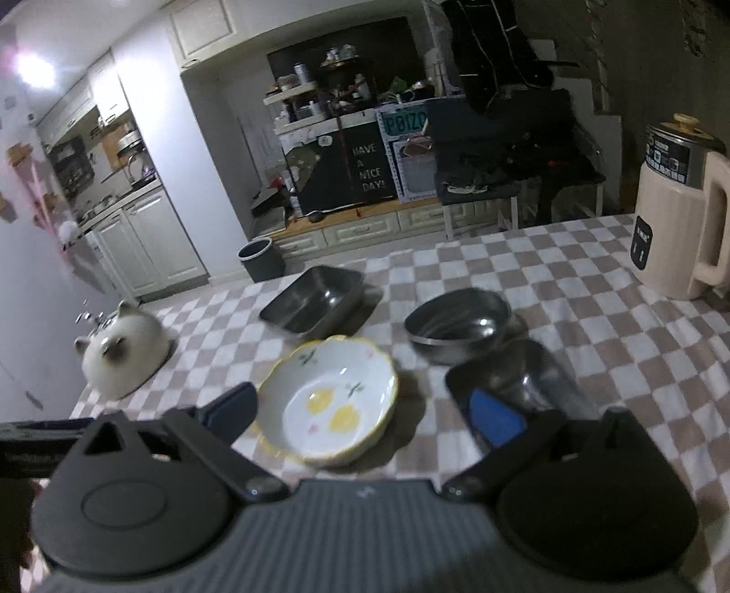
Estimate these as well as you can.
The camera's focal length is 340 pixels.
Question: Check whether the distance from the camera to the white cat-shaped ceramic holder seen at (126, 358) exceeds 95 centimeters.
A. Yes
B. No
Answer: B

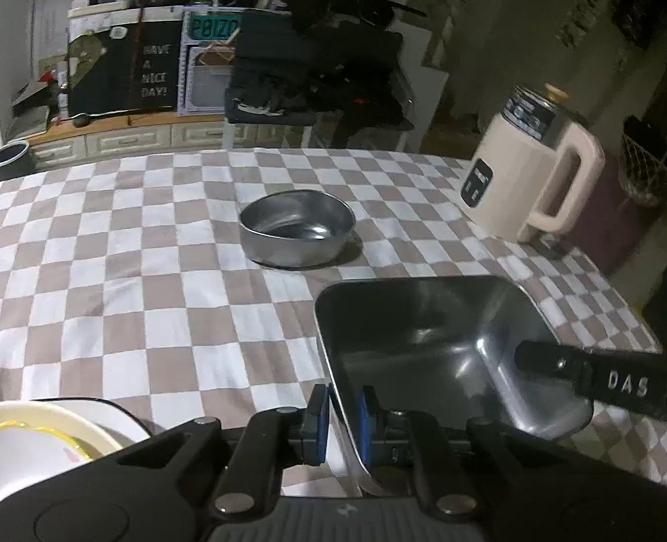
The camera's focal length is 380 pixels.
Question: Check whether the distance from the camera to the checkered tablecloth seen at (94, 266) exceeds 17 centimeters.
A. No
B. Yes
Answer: B

